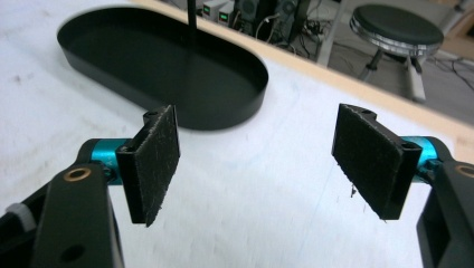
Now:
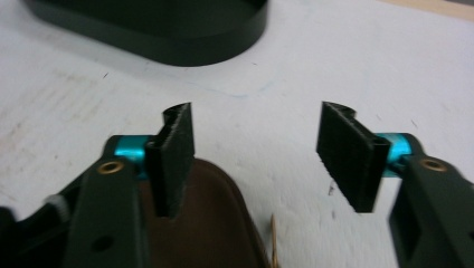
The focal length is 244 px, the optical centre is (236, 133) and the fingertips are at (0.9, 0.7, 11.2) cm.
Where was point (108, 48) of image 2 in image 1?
[129, 104]
